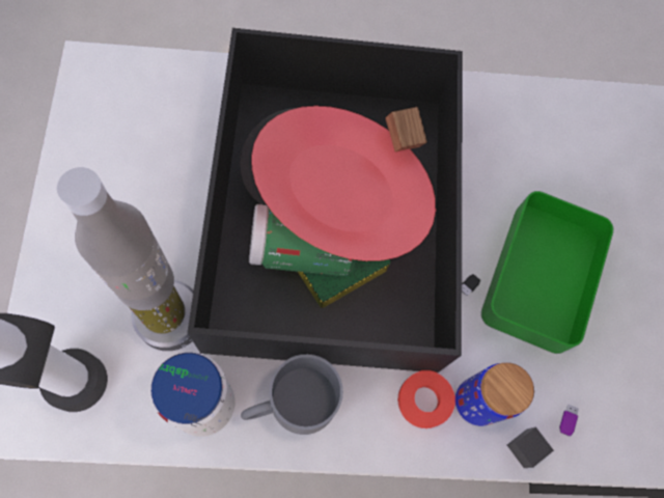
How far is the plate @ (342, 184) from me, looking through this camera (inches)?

around 31.5 in

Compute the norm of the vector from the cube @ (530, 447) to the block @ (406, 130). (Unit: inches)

around 16.2 in

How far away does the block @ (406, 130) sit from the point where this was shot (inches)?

around 32.5 in

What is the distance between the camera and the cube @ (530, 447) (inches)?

around 30.8 in

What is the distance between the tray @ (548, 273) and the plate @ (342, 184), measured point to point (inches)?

around 12.3 in

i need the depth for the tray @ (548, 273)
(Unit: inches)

around 35.1 in

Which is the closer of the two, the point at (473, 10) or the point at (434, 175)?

the point at (434, 175)

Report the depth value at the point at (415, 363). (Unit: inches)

around 31.0 in

